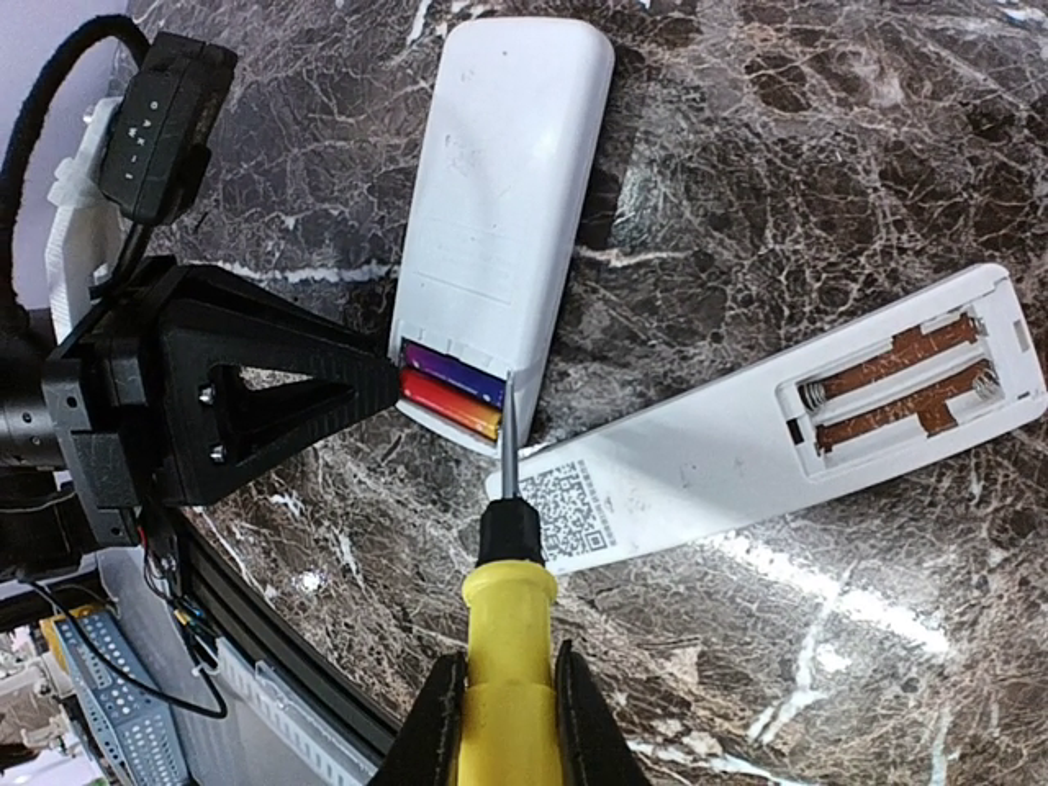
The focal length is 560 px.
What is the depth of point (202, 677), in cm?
38.2
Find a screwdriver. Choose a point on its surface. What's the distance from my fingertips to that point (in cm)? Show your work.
Where the fingertips would meet: at (510, 678), depth ≈ 9.4 cm
Screwdriver: at (508, 749), depth ≈ 6.5 cm
Ahead = object depth - fingertip depth = 6.5 - 9.4 = -2.9 cm
Right of the fingertips ≈ 0.0 cm
Down from the fingertips ≈ -0.5 cm
Total distance = sqrt(ahead^2 + right^2 + down^2) = sqrt((-2.9)^2 + 0.0^2 + (-0.5)^2) = 2.9 cm
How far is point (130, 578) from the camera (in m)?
0.476
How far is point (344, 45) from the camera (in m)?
0.199
